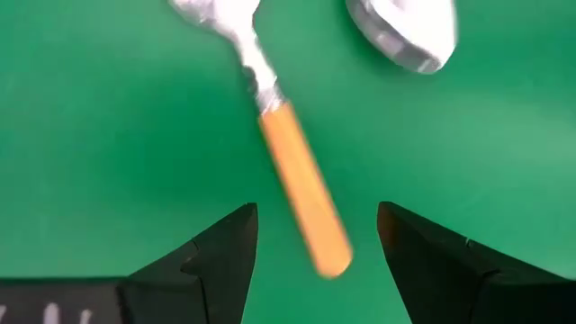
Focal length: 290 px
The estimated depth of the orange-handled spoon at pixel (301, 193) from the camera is 0.139 metres.
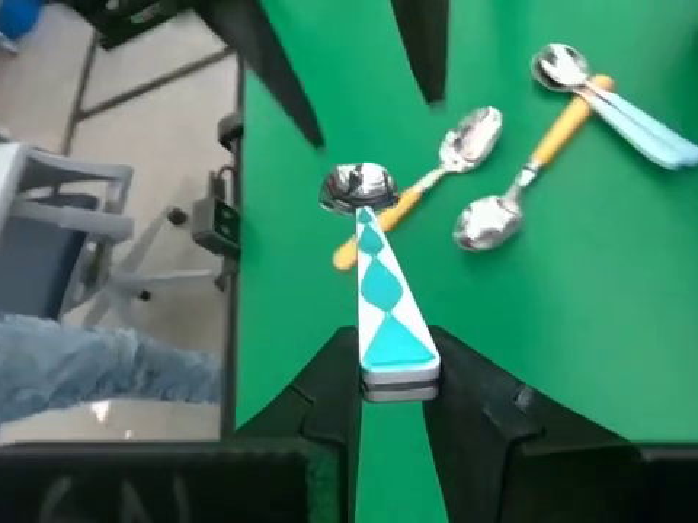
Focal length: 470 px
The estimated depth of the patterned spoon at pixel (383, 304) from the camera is 0.108 metres.
